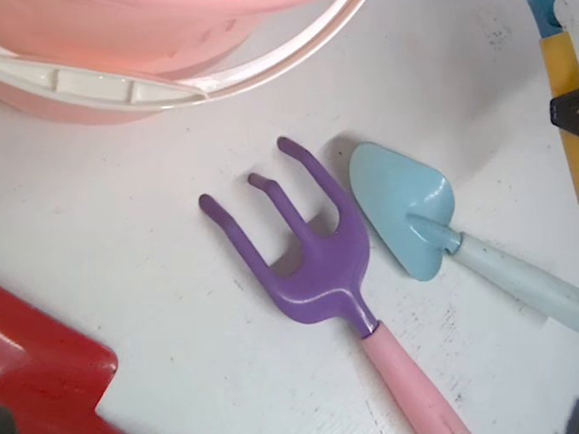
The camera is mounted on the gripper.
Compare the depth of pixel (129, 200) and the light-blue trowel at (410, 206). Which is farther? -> light-blue trowel at (410, 206)
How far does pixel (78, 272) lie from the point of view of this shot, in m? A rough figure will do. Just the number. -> 0.29
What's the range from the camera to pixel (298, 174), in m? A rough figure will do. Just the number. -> 0.36
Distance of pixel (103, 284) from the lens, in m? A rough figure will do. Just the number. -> 0.30
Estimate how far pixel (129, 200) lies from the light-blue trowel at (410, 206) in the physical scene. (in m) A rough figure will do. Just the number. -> 0.18
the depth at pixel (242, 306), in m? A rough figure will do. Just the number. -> 0.33
